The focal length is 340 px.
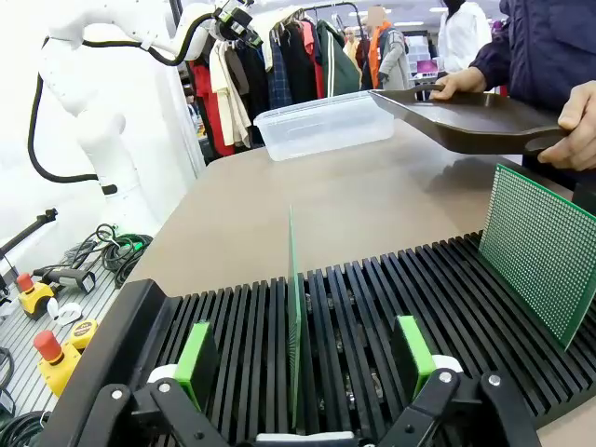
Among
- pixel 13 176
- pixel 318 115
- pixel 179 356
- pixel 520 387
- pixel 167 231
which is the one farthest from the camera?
pixel 13 176

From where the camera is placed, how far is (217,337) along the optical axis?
0.23 meters

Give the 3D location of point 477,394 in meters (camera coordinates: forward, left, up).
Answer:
(0.088, -0.057, -0.052)

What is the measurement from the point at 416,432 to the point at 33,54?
8.232 feet

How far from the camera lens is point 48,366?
1.164ft

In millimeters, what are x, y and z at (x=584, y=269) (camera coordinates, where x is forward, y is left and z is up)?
(133, -154, -21)

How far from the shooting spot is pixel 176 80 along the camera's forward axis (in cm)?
200.0

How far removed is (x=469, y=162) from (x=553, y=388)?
1.485 ft

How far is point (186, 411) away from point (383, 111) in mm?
718

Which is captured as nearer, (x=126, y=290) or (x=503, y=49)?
(x=126, y=290)

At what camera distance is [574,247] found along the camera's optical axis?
141mm

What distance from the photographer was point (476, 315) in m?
0.19

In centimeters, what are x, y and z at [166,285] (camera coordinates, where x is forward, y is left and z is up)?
(34.8, 14.6, -5.9)

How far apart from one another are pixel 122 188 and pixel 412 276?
80.2 centimetres

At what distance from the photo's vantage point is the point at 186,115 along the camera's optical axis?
2142 mm

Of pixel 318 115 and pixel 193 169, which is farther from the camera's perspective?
pixel 193 169

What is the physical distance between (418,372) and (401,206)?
1.076ft

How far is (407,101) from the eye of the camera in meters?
0.65

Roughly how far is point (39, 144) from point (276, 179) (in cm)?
203.7

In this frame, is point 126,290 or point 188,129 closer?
point 126,290

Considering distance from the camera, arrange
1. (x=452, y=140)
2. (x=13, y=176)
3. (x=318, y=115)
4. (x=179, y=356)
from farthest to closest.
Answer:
(x=13, y=176) > (x=318, y=115) > (x=452, y=140) > (x=179, y=356)

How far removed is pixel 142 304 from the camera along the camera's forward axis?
244 mm

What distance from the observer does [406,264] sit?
25.7cm
